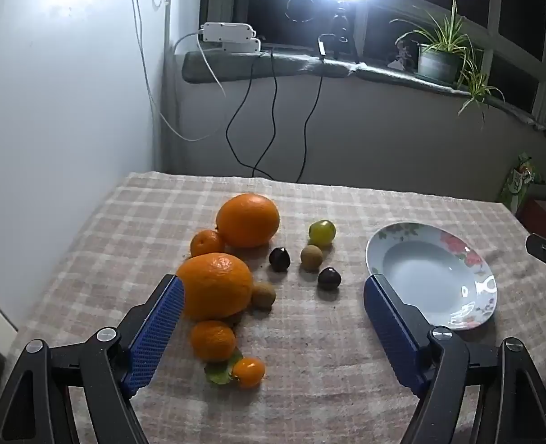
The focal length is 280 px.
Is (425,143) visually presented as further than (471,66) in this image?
Yes

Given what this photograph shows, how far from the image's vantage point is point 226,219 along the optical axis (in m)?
0.31

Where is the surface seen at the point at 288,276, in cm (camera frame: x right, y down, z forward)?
(1.7, 6.1, 30.6)

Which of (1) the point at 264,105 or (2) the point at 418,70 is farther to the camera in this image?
(2) the point at 418,70

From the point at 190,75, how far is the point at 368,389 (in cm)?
69.7

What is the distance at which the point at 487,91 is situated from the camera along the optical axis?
1.564 feet

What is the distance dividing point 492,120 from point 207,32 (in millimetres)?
900

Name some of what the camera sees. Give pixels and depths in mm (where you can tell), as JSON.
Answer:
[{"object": "checked tablecloth", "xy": [325, 377], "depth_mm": 209}, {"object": "green grape", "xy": [321, 232], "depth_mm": 339}, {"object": "white wall", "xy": [32, 107]}, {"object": "potted plant", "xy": [437, 53], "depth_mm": 592}, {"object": "kumquat", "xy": [249, 372], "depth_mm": 192}]

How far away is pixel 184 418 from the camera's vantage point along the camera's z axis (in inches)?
6.64

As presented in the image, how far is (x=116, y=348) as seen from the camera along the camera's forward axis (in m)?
0.07

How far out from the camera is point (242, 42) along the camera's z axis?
1.905 ft

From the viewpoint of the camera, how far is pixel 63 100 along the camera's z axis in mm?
262

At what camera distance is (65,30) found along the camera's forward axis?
8.49 inches

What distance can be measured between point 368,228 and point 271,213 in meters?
0.16

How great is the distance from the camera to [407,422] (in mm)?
168

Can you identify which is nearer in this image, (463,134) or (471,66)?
(471,66)

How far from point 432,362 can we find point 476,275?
1.003 feet

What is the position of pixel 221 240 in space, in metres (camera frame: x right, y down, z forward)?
(-0.058, 0.021, 0.308)
